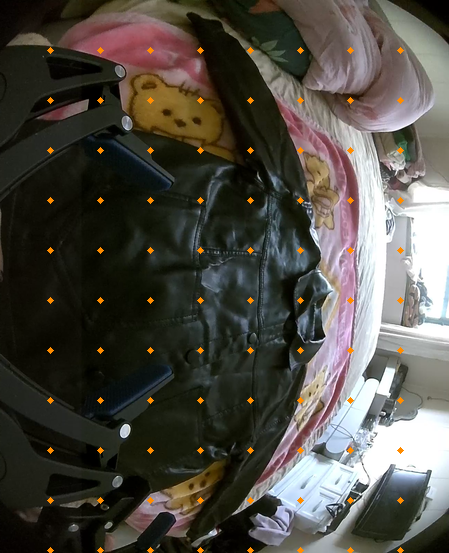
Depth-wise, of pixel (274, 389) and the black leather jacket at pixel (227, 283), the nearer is the black leather jacket at pixel (227, 283).
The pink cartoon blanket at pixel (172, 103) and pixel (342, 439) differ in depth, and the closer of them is the pink cartoon blanket at pixel (172, 103).
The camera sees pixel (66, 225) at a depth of 133 mm.
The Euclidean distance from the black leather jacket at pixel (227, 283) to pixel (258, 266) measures 61 mm.
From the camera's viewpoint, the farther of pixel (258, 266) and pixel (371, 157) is pixel (371, 157).
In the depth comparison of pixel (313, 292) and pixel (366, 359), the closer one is pixel (313, 292).
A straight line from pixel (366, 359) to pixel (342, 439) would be 730 mm long.
